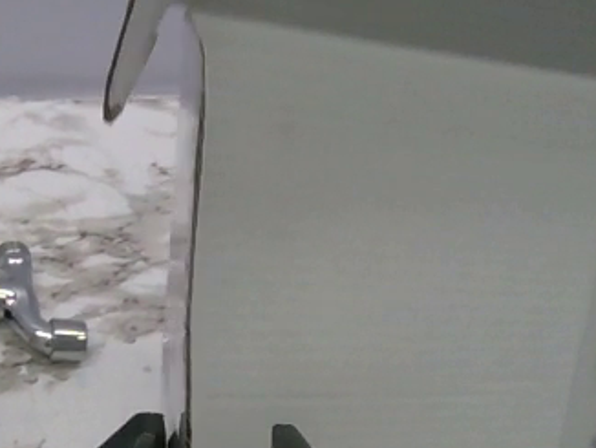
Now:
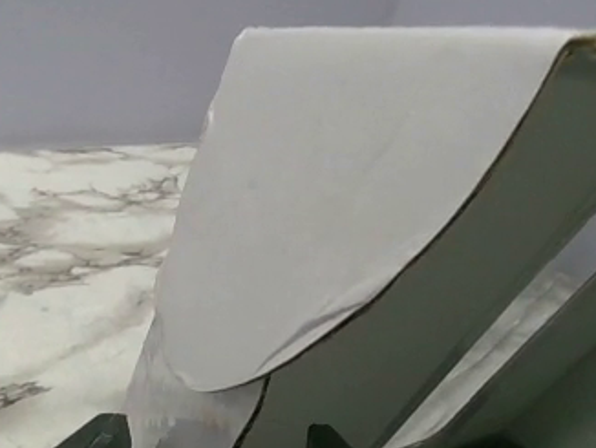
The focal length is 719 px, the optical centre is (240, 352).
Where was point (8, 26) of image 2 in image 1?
out of view
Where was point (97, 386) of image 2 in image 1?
out of view
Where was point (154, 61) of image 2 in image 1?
out of view
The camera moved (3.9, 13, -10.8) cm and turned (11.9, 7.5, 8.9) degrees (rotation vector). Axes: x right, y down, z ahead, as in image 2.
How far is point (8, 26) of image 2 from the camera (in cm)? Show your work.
Same point in image 1: out of view, so can't triangulate
Estimated depth ≈ 62.1 cm
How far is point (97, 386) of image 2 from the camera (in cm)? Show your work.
Same point in image 1: out of view, so can't triangulate
Estimated depth ≈ 43.2 cm
